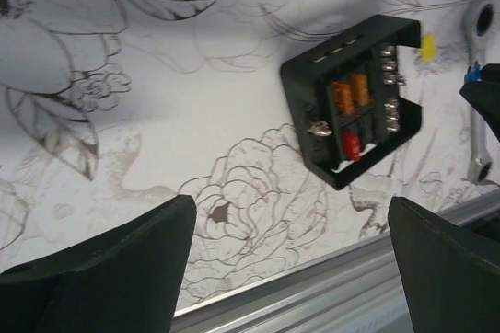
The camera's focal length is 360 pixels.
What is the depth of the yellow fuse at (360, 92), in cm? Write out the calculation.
True span ≈ 1.8 cm
Edge pixels: (359, 73), (361, 104)
Span in pixels = √((361 − 359)² + (104 − 73)²) = 31 px
Depth = focal length × true span / span in pixels = 360 × 1.8 / 31 = 20.9 cm
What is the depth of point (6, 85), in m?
0.140
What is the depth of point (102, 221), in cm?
18.6
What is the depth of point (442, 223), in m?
0.108
